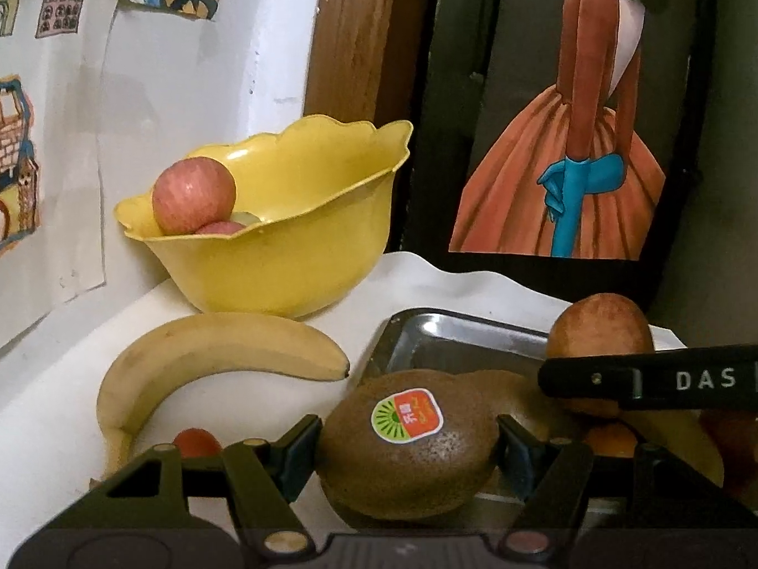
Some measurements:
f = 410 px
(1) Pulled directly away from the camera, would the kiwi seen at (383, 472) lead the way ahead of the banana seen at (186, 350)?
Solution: No.
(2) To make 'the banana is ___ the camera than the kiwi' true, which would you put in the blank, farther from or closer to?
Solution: Farther from.
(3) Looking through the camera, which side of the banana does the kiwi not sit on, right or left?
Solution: Left.
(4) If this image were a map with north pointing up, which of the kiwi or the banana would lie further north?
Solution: The banana.
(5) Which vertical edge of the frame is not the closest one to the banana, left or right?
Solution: Right.
